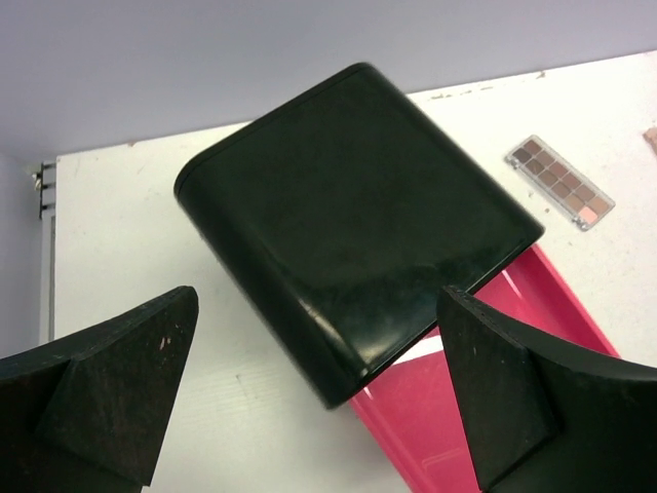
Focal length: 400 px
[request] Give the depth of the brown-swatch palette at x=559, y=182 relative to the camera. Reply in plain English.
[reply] The depth of the brown-swatch palette at x=559, y=182 is 0.485 metres.
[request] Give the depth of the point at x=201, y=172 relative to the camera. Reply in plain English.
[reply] The depth of the point at x=201, y=172 is 0.272 metres.
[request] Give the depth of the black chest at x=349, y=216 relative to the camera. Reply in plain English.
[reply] The depth of the black chest at x=349, y=216 is 0.260 metres.
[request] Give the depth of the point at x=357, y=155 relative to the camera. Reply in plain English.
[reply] The depth of the point at x=357, y=155 is 0.278 metres.
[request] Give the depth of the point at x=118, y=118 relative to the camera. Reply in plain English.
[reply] The depth of the point at x=118, y=118 is 0.456 metres.
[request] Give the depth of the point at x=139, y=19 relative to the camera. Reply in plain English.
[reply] The depth of the point at x=139, y=19 is 0.363 metres.
